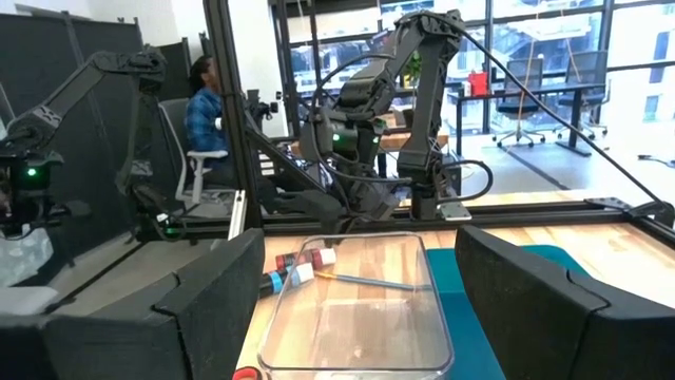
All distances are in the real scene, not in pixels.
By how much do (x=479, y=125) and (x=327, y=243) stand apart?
165.68 inches

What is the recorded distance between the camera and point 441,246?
2.012ft

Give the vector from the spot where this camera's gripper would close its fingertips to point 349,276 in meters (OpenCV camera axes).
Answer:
(0.012, 0.123, 0.441)

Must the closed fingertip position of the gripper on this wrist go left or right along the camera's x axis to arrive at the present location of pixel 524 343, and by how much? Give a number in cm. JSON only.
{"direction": "right", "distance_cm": 3.1}

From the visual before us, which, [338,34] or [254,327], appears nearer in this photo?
[254,327]

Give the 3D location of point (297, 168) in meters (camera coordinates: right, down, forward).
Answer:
(-0.073, -0.037, 0.681)

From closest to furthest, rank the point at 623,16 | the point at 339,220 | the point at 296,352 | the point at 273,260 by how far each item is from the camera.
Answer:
the point at 296,352 → the point at 339,220 → the point at 273,260 → the point at 623,16

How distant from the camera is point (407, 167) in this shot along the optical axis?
0.64 m

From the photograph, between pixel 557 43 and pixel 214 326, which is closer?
pixel 214 326

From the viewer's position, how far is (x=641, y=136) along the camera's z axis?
3.88 metres

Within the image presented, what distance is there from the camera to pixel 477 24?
4.08 meters

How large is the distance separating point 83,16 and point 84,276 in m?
2.03

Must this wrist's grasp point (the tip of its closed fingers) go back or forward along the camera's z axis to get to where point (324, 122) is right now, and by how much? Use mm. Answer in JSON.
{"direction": "forward", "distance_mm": 364}

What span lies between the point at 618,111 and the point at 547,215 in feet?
14.97

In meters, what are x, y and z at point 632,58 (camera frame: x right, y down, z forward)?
(3.373, -1.456, 3.869)

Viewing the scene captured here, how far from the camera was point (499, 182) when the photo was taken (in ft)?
10.36

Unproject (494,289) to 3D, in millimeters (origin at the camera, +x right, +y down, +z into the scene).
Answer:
(40, 26, 86)

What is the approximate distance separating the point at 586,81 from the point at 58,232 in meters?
5.40

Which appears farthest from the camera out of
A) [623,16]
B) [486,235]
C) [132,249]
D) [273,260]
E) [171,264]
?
[623,16]

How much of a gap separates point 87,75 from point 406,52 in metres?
0.57

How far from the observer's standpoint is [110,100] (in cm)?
269.5

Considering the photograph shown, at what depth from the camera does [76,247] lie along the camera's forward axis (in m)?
2.53

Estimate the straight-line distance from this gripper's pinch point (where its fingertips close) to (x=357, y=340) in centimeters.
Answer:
35.2

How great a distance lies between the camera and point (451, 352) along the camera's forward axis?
10.09 inches

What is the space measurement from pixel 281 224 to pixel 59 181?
8.121 ft

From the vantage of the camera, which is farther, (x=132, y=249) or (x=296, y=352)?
(x=132, y=249)

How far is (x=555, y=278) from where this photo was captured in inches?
2.82
